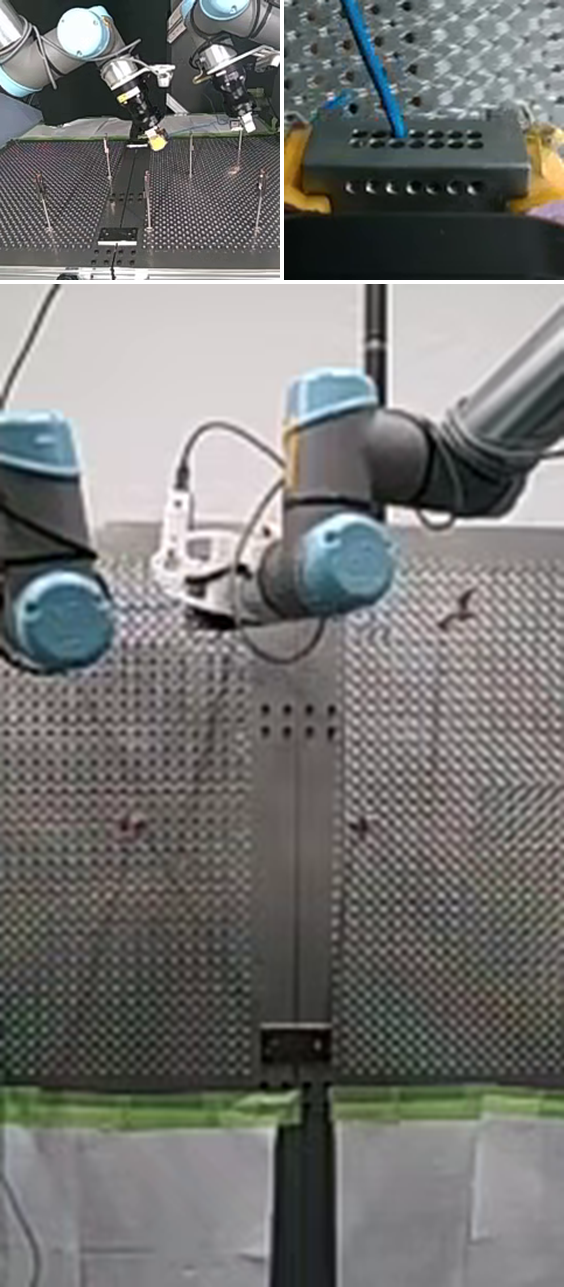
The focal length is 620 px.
Q1. From where this photo was taken, how far away is the spot at (425, 21)? Measure in cm.
A1. 39.7 centimeters

Q2. The spot at (480, 44) is how far from the camera? Measure in cm.
A2. 39.8 centimeters

Q3. dist the spot at (507, 40) to the spot at (480, 44)? Measure in cm.
A3. 1.7 centimeters

Q4. If I drew a straight line from the spot at (425, 21) to the spot at (552, 69), how long would it be? Measure in cm.
A4. 8.8 centimeters

Q5. Let me know the depth of the spot at (433, 114). Measure in cm.
A5. 40.2 centimeters

Q6. does the camera sit more than 68 centimeters from the spot at (507, 40)
Return a boolean.
A6. false

Q7. For the log: distance between the spot at (398, 102) and the spot at (561, 118)? Measure in cm.
A7. 10.6 centimeters

Q8. Distance of the spot at (561, 118) from the lens? Measure in cm.
A8. 40.2 centimeters

